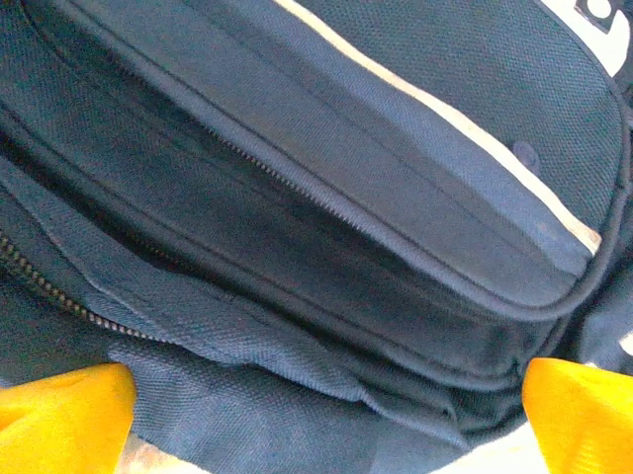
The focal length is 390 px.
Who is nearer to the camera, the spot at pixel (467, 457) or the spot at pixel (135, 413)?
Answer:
the spot at pixel (135, 413)
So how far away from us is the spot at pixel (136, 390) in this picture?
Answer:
100 millimetres
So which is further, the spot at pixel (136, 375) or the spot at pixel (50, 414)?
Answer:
the spot at pixel (136, 375)
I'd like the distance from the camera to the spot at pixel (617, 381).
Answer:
76 millimetres
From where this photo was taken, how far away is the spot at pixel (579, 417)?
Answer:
73 millimetres
